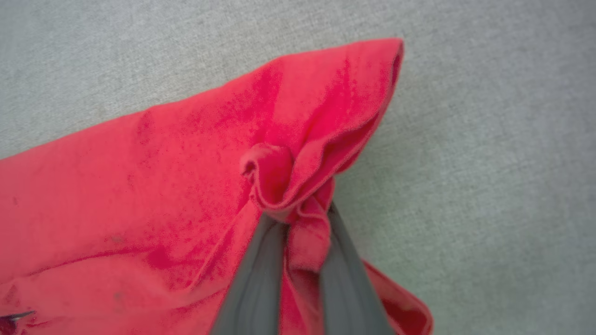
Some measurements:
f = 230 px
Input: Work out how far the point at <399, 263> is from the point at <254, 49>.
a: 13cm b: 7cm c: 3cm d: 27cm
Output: a
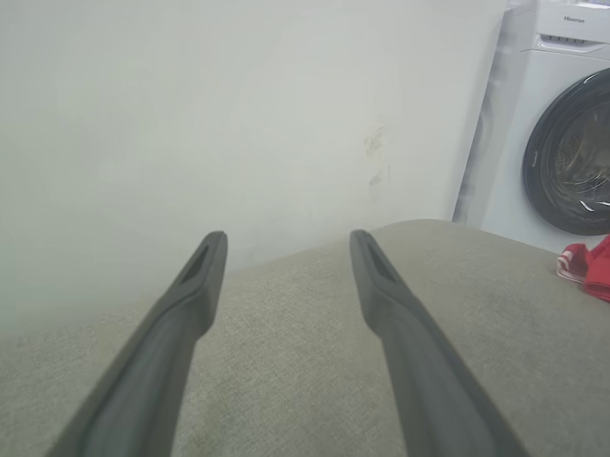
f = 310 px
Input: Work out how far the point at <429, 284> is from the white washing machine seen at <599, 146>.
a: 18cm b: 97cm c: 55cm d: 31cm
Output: b
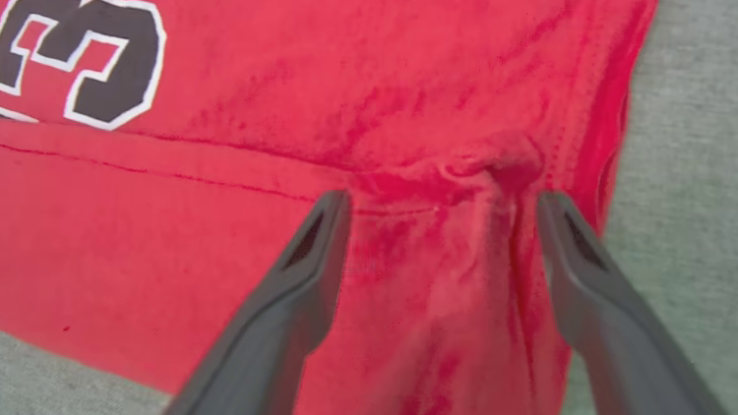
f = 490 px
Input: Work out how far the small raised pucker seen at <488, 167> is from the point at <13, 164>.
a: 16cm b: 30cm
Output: a
